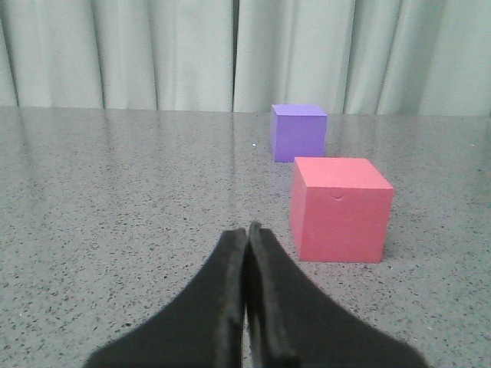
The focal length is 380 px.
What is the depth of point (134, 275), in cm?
25.2
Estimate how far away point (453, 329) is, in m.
0.21
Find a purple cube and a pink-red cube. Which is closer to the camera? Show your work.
Purple cube: pixel (299, 126), depth ≈ 44.8 cm
Pink-red cube: pixel (341, 195), depth ≈ 25.3 cm
Depths: 25.3 < 44.8
Closer to the camera: pink-red cube
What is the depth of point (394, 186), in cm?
40.4
